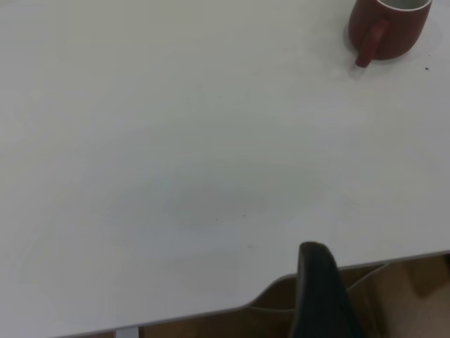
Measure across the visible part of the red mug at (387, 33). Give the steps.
Actual size ≈ 8.5 cm
Opposite edges: (349, 33), (420, 33)
Size in pixels = 420 − 349 = 71 px
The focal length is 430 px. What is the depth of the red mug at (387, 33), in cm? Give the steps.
Distance = focal length × actual size ÷ size in pixels = 430 × 8.5 ÷ 71 = 51.5 cm
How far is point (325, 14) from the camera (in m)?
0.609
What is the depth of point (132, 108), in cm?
54.7
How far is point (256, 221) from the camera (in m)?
0.482
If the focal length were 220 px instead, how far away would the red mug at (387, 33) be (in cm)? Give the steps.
Distance = focal length × actual size ÷ size in pixels = 220 × 8.5 ÷ 71 = 26.3 cm
